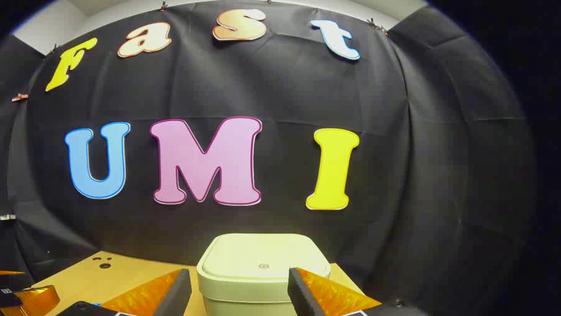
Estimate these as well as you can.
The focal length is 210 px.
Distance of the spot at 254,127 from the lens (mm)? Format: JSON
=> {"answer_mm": 593}
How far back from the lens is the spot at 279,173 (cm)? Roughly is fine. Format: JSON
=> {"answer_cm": 62}
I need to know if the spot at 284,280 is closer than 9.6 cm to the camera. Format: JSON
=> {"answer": false}
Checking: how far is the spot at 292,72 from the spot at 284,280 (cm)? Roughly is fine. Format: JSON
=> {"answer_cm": 64}
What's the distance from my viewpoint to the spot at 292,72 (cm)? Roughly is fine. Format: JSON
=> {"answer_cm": 61}
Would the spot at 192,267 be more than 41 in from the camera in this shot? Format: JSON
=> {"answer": false}
